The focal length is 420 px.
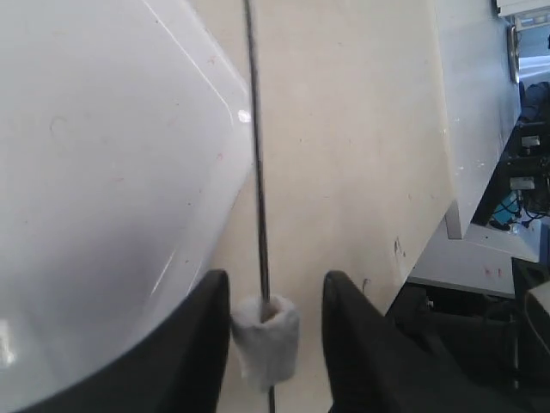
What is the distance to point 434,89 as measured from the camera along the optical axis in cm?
71.2

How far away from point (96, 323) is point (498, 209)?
1582 mm

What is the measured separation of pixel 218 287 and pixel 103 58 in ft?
0.449

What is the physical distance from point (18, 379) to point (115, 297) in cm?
4.5

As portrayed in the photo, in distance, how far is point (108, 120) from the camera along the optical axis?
191 mm

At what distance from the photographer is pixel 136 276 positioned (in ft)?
0.640

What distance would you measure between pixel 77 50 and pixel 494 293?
1622 millimetres

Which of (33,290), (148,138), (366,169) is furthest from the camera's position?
(366,169)

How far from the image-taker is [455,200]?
2.539 feet

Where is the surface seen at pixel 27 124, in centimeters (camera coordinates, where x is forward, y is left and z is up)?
(16.2, 9.3, 2.4)

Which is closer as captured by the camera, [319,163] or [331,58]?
[319,163]

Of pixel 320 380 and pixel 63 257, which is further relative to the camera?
pixel 320 380

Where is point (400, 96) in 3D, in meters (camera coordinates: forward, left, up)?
(0.559, -0.167, 0.119)

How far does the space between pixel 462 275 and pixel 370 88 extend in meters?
1.258

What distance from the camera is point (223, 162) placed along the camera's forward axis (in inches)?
9.89

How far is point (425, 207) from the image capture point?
2.025ft

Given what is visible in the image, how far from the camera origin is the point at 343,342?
3.67 inches

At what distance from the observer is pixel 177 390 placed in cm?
6.4

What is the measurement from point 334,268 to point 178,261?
0.185 m

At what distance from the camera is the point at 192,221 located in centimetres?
22.8

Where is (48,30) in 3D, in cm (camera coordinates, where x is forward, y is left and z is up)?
(17.3, 9.1, 6.3)

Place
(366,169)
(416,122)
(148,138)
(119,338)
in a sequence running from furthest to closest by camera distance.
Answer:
(416,122), (366,169), (148,138), (119,338)
